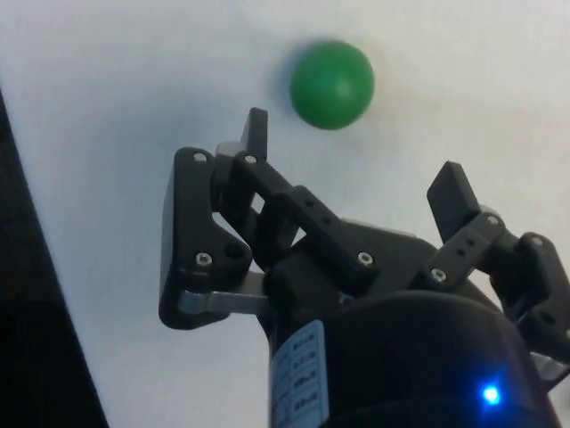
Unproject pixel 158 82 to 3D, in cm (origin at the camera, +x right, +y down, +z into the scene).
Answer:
(-7.2, -7.9, 30.4)

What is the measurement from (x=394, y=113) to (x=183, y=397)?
0.31 m

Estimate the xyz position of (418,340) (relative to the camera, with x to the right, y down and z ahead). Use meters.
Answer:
(0.026, 0.023, 0.109)

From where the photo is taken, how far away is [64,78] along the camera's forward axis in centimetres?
30.3

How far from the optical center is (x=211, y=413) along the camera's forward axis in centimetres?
49.4

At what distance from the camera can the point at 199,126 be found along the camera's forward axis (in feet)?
1.05

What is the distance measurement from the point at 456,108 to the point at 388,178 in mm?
58

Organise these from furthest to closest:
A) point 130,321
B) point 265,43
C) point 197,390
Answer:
point 197,390, point 130,321, point 265,43

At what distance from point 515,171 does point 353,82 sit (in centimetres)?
13.9

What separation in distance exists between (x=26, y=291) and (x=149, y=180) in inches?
51.15

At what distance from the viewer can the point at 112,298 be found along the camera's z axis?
0.41m

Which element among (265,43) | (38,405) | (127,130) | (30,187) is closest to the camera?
(265,43)

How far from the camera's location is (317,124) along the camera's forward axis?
0.923 feet

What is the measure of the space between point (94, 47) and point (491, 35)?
0.21 metres

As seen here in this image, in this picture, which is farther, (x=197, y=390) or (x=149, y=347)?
(x=197, y=390)

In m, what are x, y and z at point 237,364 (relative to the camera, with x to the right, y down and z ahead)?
(-0.041, 0.117, 0.452)

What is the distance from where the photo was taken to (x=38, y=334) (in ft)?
4.73

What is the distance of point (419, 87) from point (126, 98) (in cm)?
16.6

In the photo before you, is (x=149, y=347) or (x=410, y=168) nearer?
(x=410, y=168)

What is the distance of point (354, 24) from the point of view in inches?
11.20

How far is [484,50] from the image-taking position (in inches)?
11.54

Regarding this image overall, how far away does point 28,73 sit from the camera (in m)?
0.30
